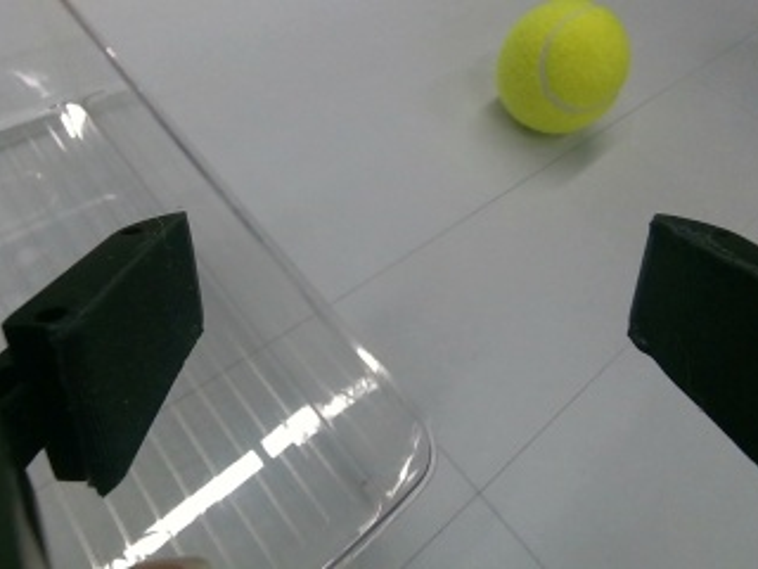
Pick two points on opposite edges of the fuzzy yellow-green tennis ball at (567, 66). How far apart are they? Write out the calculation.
Physical size ≈ 6.3 cm
Opposite edges: (498, 66), (628, 66)
Apparent size = 628 - 498 = 130 px
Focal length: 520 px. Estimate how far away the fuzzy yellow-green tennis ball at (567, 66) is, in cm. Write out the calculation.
Distance from the camera = focal length · physical size / apparent size = 520 · 6.3 / 130 = 25.2 cm
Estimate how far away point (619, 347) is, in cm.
22.0
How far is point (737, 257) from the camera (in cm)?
7.5
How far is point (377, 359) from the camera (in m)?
0.20
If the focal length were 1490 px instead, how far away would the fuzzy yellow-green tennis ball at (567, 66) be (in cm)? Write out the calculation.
Distance from the camera = focal length · physical size / apparent size = 1490 · 6.3 / 130 = 72.2 cm
